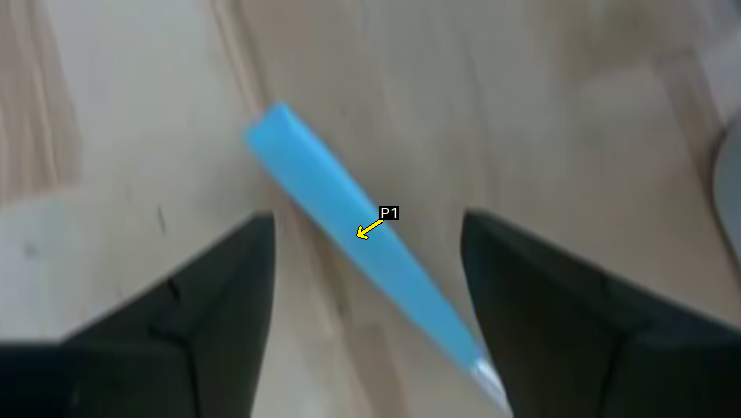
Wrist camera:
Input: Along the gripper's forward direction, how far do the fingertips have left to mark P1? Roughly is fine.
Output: roughly 3 cm
